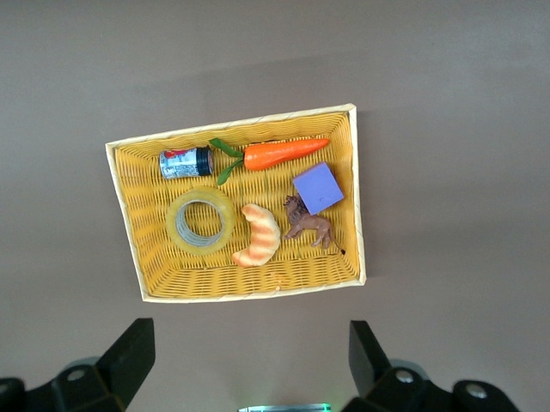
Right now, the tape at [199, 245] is 0.429 m from the gripper tips.
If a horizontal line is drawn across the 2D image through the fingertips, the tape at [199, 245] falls above it.
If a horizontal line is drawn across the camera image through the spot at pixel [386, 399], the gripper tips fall above it.
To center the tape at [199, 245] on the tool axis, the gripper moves 0.119 m left and 0.053 m down.
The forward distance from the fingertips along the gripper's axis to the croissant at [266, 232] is 0.403 m.
